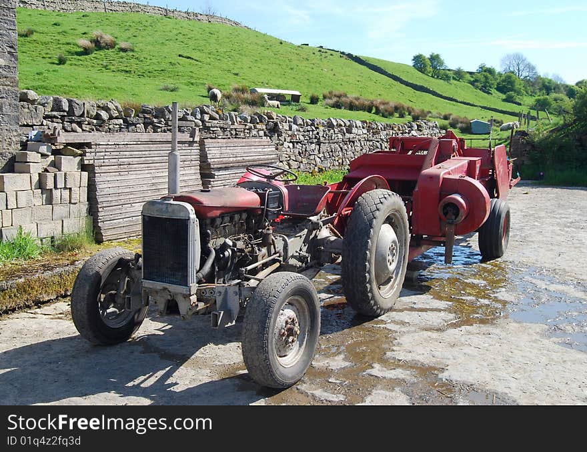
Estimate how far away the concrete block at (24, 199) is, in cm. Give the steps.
Endpoints: (24, 190), (24, 207)
Actual span ≈ 21.9 cm
Apparent span = 207 − 190 = 17 px
Focal length ≈ 540 px
Depth = focal length × actual span ÷ apparent span = 540 × 21.9 ÷ 17 = 695.6 cm
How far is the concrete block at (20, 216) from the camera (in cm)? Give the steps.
Endpoints: (12, 216), (32, 216)
Actual span ≈ 25.7 cm
Apparent span = 32 − 12 = 20 px
Depth = focal length × actual span ÷ apparent span = 540 × 25.7 ÷ 20 = 693.9 cm
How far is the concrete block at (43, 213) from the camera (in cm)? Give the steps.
Endpoints: (32, 213), (52, 213)
Actual span ≈ 25.7 cm
Apparent span = 52 − 32 = 20 px
Depth = focal length × actual span ÷ apparent span = 540 × 25.7 ÷ 20 = 693.9 cm
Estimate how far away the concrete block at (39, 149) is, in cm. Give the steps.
Endpoints: (26, 146), (52, 150)
Actual span ≈ 34.3 cm
Apparent span = √((52 − 26)² + (150 − 146)²) = 26 px
Depth = focal length × actual span ÷ apparent span = 540 × 34.3 ÷ 26 = 712.4 cm
